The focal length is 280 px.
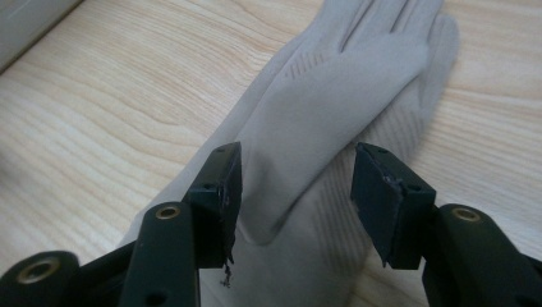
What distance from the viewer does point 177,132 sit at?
0.142 m

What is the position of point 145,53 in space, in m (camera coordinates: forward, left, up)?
(0.174, 0.079, 0.064)

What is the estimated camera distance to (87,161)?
5.61 inches

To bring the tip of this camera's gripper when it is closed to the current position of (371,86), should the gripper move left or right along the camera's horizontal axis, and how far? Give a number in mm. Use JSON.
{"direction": "right", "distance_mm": 27}

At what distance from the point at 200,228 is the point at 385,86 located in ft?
0.256

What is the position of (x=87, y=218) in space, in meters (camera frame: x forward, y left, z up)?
(0.128, 0.085, -0.030)

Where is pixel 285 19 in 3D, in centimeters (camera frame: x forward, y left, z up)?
(16.8, -1.0, 8.2)

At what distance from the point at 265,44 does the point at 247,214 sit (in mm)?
107

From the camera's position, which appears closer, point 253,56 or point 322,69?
point 322,69

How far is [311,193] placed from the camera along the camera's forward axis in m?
0.095

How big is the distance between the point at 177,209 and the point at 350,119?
0.063 meters

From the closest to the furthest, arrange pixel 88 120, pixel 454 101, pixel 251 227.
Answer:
pixel 251 227 → pixel 454 101 → pixel 88 120

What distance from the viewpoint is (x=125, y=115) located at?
0.501ft

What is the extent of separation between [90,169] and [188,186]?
0.219 feet

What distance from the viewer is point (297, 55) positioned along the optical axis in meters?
0.127

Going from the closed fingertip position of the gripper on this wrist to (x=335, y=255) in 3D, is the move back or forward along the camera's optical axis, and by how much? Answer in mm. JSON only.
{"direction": "back", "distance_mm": 24}

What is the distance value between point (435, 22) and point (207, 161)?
120mm

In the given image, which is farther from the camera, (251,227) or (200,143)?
(200,143)

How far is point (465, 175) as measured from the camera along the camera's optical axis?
11.0cm

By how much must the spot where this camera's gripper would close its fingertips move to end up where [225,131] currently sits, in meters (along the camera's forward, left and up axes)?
(0.024, 0.031, 0.020)

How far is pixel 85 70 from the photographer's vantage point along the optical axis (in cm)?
17.4

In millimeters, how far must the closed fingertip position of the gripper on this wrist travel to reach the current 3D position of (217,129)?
48

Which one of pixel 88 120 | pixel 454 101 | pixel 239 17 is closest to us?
pixel 454 101

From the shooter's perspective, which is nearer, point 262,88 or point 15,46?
point 262,88

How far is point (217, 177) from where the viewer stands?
7.5cm

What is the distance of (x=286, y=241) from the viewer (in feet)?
0.300
